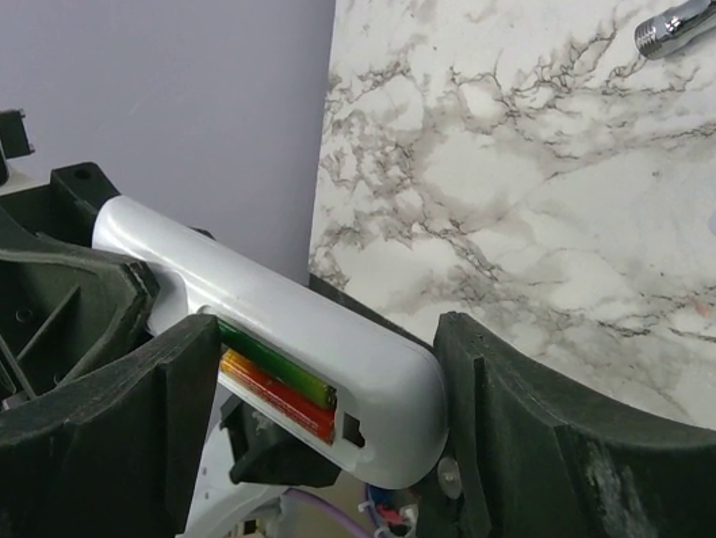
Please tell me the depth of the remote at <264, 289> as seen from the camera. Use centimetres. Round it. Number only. 15
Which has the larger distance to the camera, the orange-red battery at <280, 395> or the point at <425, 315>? point at <425, 315>
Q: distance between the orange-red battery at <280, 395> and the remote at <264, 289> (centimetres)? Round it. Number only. 3
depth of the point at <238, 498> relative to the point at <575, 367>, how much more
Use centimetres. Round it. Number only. 10
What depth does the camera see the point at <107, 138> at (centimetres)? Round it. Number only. 57
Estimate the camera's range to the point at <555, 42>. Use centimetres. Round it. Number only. 32
